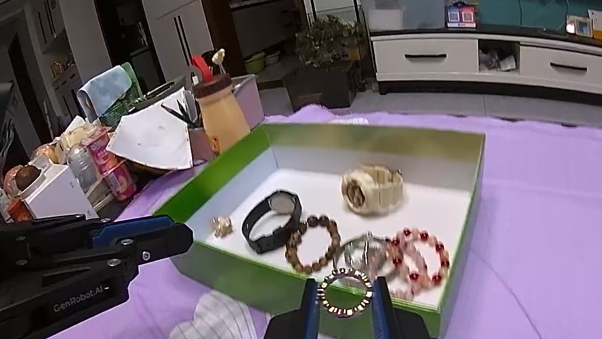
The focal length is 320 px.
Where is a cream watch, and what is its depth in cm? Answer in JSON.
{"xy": [371, 190], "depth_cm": 31.1}
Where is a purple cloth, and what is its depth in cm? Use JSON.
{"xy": [586, 278], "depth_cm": 21.7}
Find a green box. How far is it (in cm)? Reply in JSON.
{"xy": [440, 165], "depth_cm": 32.8}
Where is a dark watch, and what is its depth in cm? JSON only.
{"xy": [284, 202], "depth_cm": 34.6}
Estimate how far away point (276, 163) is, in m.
0.436
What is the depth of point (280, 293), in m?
0.213
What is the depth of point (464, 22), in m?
1.506
